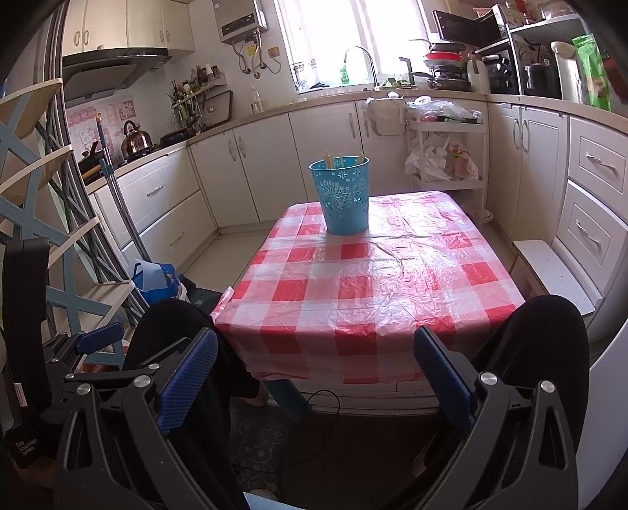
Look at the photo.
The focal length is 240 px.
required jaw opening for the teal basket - 11cm
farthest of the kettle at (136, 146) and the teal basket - the kettle
